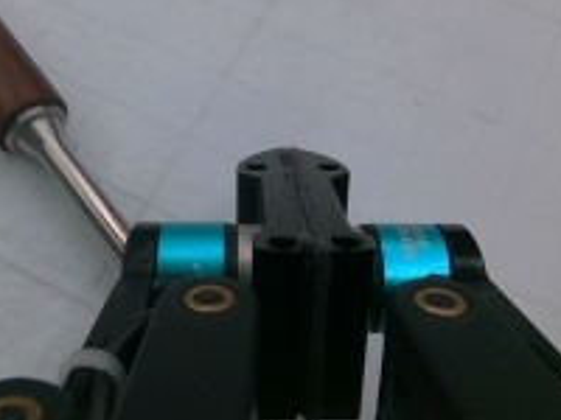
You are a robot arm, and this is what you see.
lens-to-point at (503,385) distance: 6 cm
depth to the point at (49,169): 13 cm
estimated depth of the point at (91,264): 13 cm
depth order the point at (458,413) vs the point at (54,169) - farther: The point at (54,169)
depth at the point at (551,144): 15 cm
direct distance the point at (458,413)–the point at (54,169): 10 cm
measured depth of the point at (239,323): 7 cm
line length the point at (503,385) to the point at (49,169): 10 cm
